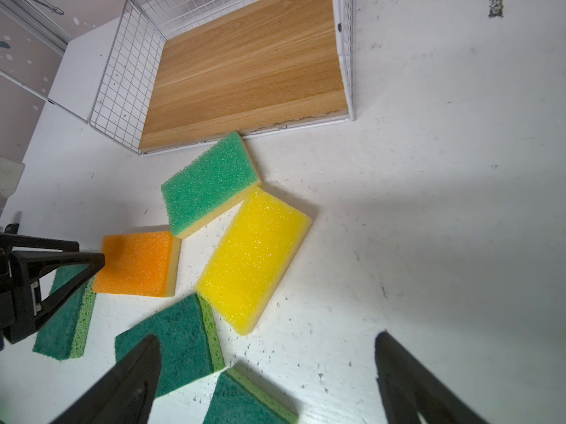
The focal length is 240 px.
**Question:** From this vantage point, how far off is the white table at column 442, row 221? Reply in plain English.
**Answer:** About 19.7 cm.

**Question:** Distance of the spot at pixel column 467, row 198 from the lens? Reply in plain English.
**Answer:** 19.5 cm from the camera.

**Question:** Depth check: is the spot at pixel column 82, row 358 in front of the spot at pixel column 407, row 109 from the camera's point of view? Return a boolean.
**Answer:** False

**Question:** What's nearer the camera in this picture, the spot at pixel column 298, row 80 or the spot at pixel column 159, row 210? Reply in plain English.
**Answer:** That's the spot at pixel column 298, row 80.

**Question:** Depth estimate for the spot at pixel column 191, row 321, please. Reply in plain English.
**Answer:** 22.5 cm, roughly.

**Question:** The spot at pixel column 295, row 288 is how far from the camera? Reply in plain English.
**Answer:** Roughly 22.1 cm.

